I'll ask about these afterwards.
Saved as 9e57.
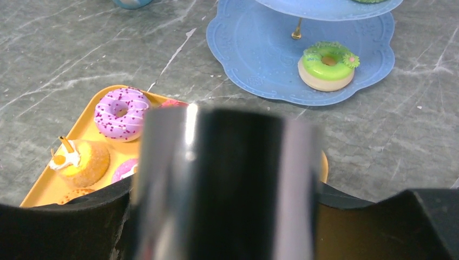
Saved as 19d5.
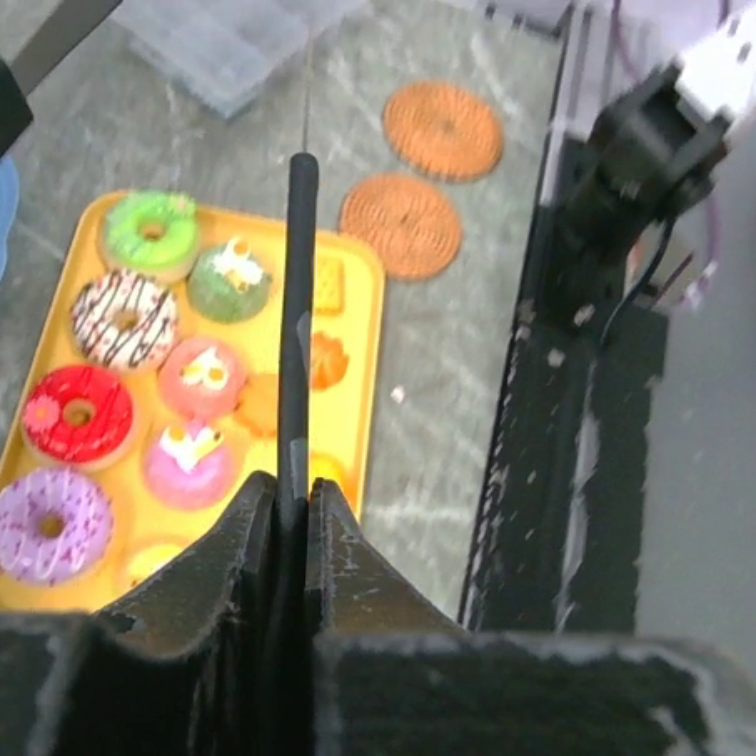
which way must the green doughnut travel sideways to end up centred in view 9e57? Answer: Left.
